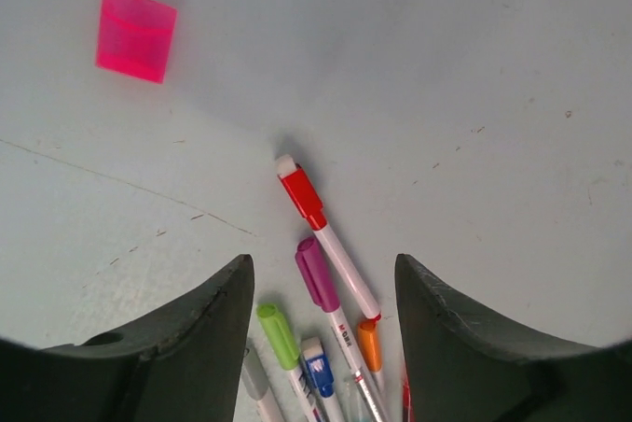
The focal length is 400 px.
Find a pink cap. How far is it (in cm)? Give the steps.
Pixel: (309, 260)
Opposite edges: (302, 241), (332, 311)
Size in pixels = √((332 − 302)² + (311 − 241)²) = 76 px
Physical size ≈ 4.3 cm
Distance = focal length × physical size ÷ size in pixels = 400 × 4.3 ÷ 76 = 22.6 cm
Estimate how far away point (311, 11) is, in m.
0.180
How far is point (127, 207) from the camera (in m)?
0.190
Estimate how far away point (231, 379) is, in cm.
11.5
